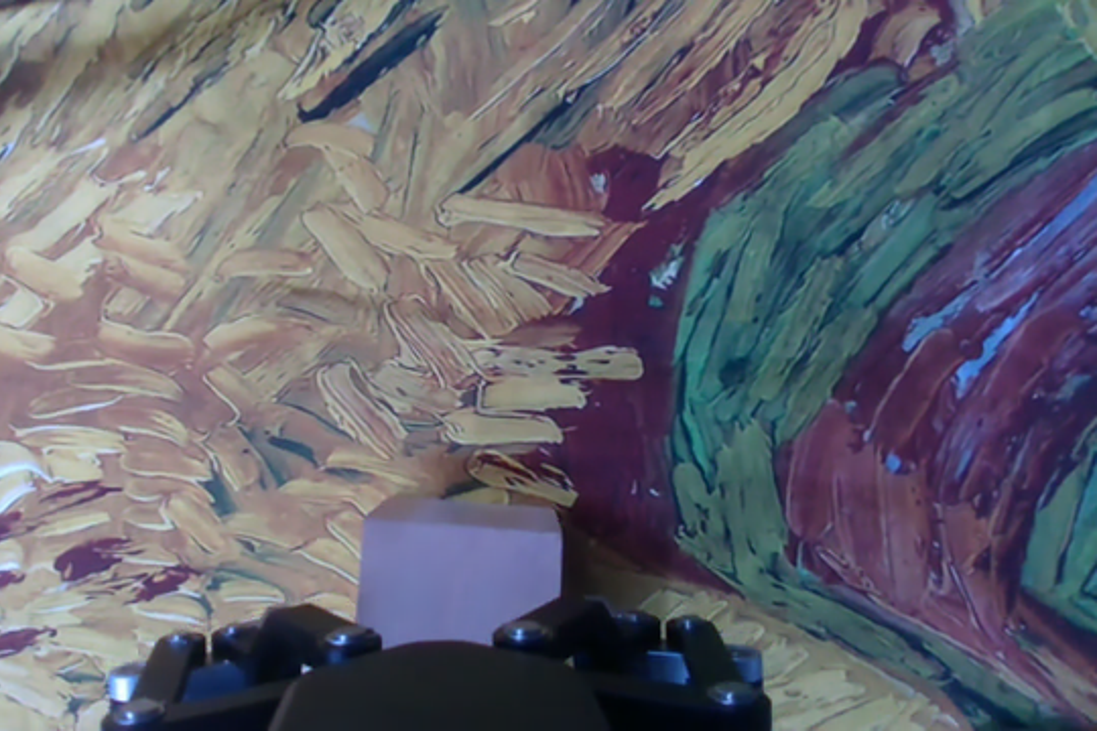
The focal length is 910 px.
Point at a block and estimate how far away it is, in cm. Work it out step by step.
Position in the image: (462, 573)
Edge pixels: (360, 571), (561, 571)
Size in the image = 561 - 360 = 201 px
True size ~ 5.8 cm
Distance from the camera = focal length * true size / size in the image = 910 * 5.8 / 201 = 26.3 cm
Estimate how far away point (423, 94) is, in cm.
33.4
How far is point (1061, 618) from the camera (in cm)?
31.0
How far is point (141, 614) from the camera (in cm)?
33.3
